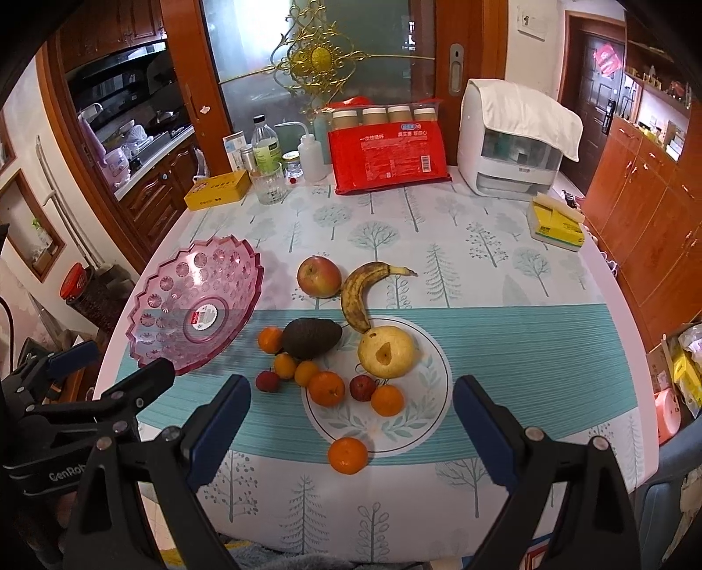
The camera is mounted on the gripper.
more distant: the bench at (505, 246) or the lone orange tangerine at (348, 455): bench
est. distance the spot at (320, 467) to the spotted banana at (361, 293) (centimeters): 25
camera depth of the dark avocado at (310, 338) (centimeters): 35
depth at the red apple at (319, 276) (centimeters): 39
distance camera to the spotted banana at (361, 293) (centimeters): 40
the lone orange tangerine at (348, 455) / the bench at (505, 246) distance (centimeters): 48
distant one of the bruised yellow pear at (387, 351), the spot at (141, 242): spot at (141, 242)
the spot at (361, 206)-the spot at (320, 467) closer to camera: spot at (320, 467)
